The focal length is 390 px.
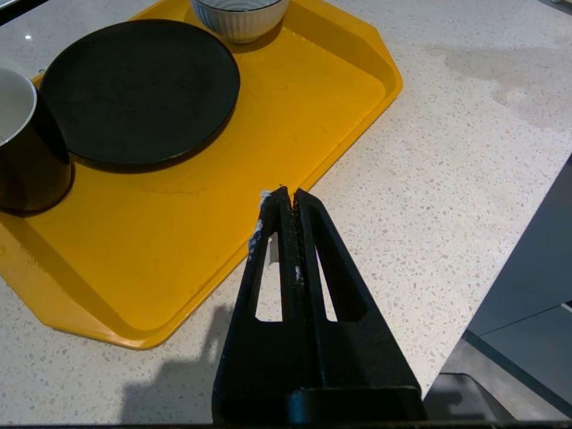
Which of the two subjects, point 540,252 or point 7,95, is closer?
point 7,95

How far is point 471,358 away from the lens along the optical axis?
112.4 cm

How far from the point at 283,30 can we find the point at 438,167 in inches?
9.73

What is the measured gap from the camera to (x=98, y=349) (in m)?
0.282

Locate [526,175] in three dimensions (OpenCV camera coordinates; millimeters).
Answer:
(233, -38, 396)

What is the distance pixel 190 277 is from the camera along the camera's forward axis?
1.034 feet

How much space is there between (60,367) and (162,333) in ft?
0.262

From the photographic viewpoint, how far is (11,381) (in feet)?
0.871

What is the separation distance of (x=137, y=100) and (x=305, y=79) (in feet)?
0.601

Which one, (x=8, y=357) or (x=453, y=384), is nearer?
(x=8, y=357)

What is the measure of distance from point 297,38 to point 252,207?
0.240 m

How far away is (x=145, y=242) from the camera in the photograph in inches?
12.87

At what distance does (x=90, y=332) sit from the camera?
26.6 cm

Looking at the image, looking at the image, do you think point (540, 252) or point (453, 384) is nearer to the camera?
point (540, 252)

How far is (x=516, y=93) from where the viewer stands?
0.451 metres

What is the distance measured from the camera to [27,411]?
258 mm

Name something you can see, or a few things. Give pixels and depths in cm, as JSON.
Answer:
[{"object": "yellow tray", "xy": [171, 263], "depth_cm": 32.0}]

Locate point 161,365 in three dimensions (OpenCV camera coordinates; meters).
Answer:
(-0.093, 0.113, 0.282)
